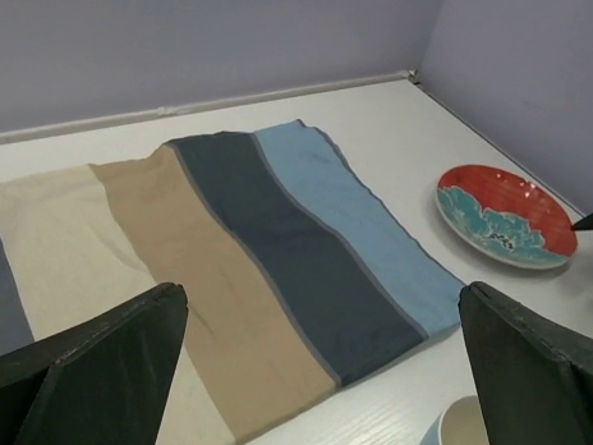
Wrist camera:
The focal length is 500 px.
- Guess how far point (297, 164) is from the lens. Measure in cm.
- Estimated at 71.9 cm.
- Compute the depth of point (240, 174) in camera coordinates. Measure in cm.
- 68.2 cm from the camera.
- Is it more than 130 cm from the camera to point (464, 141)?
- No
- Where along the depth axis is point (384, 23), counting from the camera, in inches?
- It's about 36.3 in away.
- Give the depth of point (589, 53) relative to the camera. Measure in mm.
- Point (589, 53) sits about 758 mm away.
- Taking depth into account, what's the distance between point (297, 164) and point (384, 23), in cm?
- About 38.6 cm apart.
